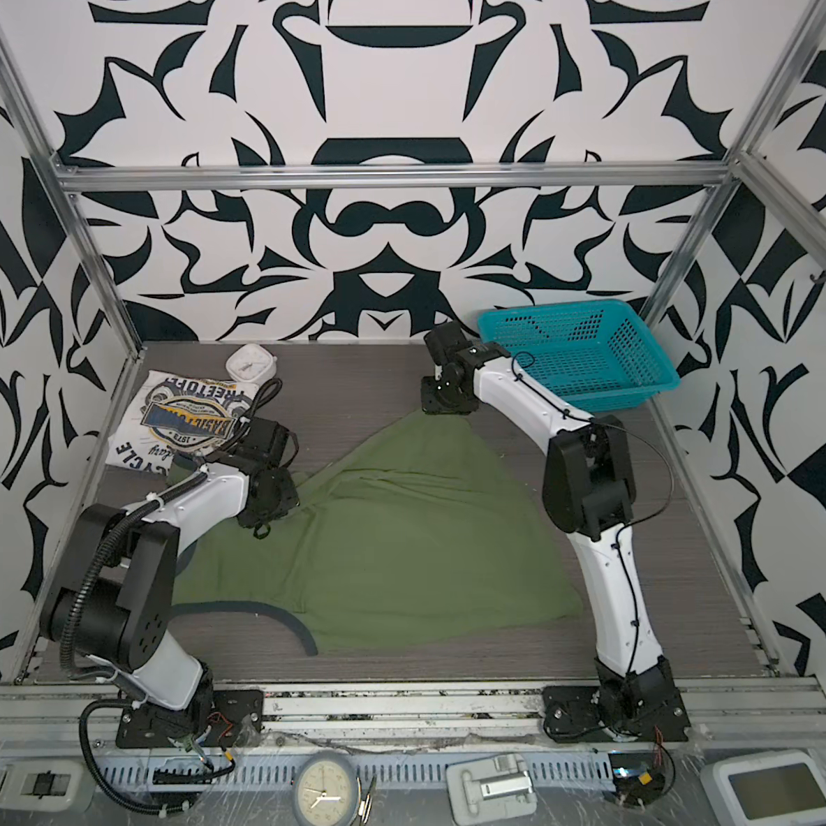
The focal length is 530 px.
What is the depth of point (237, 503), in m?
0.657
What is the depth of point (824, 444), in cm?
76.7
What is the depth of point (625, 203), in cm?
101.8
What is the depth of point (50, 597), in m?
0.466
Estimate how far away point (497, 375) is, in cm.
73.8
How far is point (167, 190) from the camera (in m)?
0.995
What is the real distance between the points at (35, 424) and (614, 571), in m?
0.934
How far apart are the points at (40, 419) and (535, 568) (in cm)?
89.6
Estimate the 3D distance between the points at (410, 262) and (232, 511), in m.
0.690
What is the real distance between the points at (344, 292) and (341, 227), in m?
0.157
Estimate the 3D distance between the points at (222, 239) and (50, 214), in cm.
31.1
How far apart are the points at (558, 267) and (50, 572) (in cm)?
116.2
